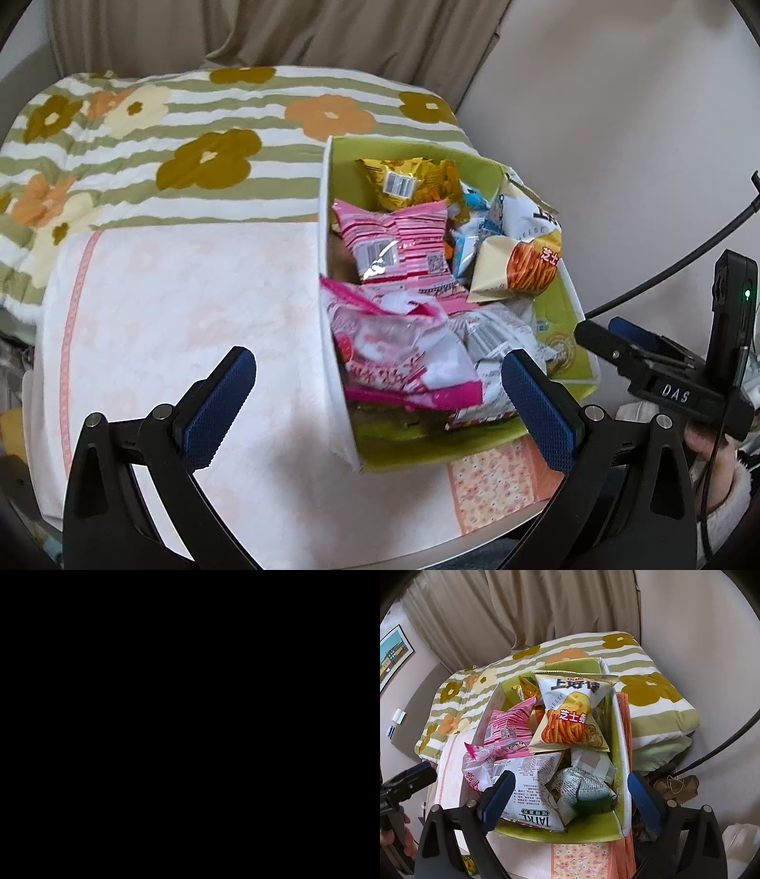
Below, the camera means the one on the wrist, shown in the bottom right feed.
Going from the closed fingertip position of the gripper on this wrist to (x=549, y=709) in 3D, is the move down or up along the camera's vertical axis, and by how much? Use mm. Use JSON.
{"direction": "up", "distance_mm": 65}

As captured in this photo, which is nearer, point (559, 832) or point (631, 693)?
point (559, 832)

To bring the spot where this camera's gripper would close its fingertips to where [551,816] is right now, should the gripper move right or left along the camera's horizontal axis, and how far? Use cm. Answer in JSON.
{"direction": "left", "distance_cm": 2.1}

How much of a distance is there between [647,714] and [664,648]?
63.9cm

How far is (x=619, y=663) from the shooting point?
0.70 m

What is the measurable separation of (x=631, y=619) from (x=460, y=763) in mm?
1465

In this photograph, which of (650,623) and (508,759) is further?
(650,623)

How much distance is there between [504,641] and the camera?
1145 millimetres

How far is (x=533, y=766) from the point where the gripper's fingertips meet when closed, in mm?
59

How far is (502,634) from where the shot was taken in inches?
42.24

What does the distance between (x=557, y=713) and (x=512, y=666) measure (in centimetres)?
107.2

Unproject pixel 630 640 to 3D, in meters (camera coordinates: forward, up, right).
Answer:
(0.804, 0.644, 0.422)

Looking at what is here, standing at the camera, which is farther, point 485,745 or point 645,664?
point 645,664

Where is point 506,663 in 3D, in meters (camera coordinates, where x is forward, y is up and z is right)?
(1.050, 0.584, -0.535)

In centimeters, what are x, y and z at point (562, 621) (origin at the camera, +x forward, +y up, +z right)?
(100.3, 97.2, -6.6)

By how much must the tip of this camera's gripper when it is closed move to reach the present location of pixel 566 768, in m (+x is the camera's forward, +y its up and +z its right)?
(0.075, -0.014, -0.007)

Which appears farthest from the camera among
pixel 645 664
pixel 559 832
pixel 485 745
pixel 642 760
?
pixel 645 664

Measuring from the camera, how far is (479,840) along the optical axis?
1.60 inches

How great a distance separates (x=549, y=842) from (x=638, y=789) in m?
0.11

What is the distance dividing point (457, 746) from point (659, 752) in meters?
0.79

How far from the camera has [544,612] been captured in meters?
0.94

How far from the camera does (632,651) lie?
28.47 inches

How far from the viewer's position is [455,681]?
1101mm

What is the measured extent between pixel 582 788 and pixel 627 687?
0.49 metres

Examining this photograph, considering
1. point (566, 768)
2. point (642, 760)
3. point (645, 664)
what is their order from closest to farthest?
point (566, 768)
point (642, 760)
point (645, 664)

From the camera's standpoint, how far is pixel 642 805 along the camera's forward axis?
78 millimetres

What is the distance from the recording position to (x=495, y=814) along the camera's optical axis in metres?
0.07
